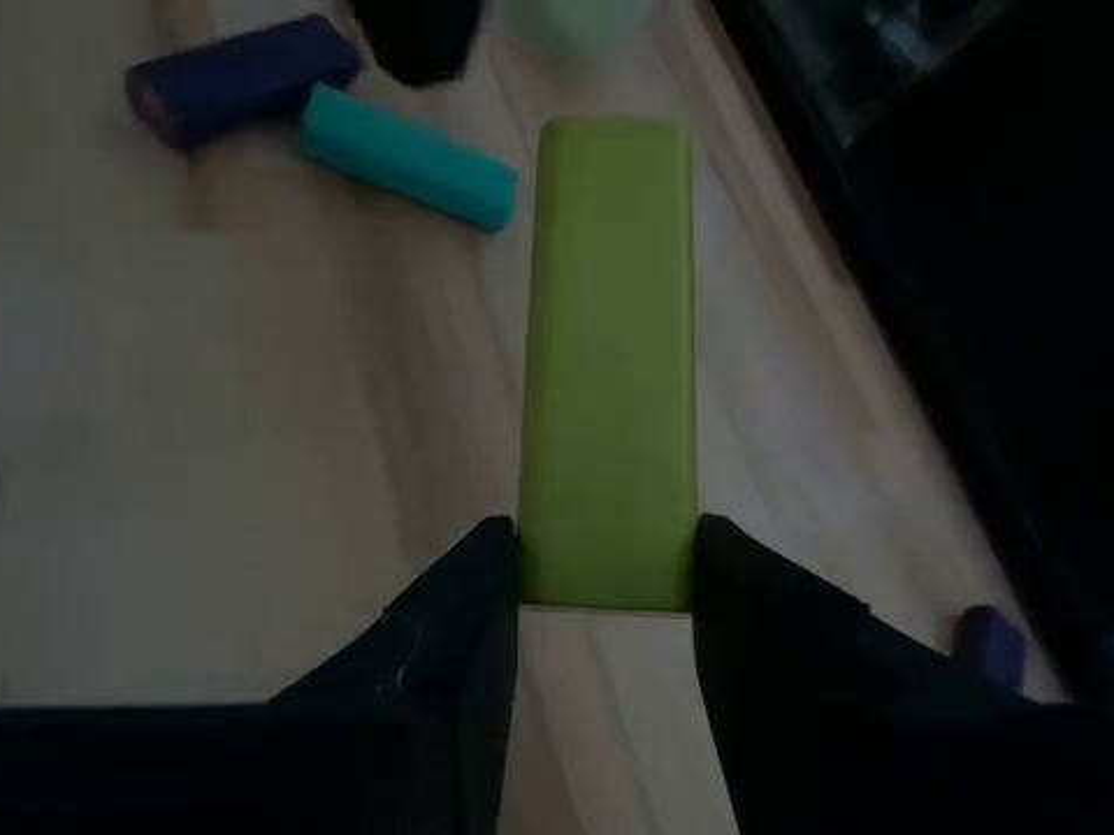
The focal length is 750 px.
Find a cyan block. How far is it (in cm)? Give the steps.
Location: (407, 158)
Edge pixels: (303, 115), (516, 201)
Size in the image = √((516 - 303)² + (201 - 115)²) = 230 px
Actual size ≈ 7.6 cm
Depth = focal length × actual size / size in the image = 750 × 7.6 / 230 = 24.8 cm
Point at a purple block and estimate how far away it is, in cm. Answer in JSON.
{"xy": [244, 75], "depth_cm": 23.5}
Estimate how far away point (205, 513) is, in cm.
18.8
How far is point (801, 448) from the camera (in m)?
0.307
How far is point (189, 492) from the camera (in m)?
0.188
